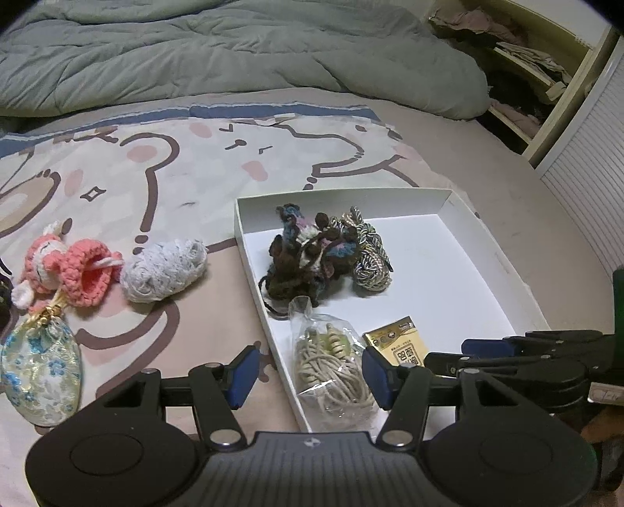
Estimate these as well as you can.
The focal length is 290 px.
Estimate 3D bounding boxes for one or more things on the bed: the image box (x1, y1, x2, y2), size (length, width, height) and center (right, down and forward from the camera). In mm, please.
white yarn ball: [120, 239, 207, 303]; [78, 37, 40]; [-125, 16, 226] mm

